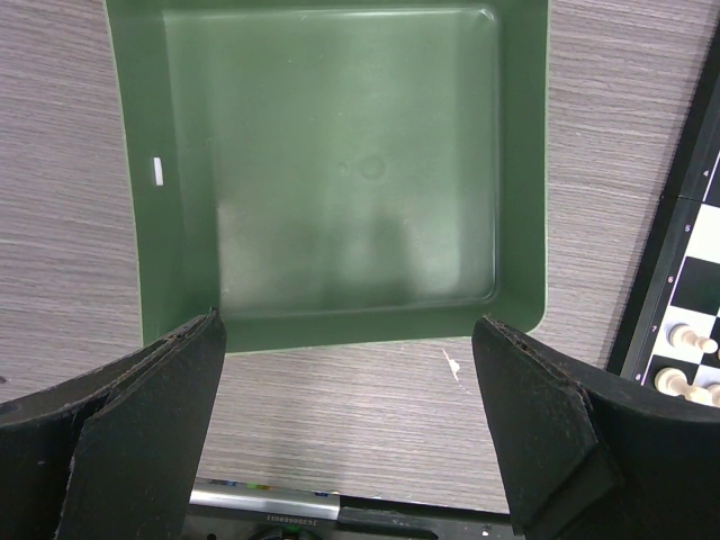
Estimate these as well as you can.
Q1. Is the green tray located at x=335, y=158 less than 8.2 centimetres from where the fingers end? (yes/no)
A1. no

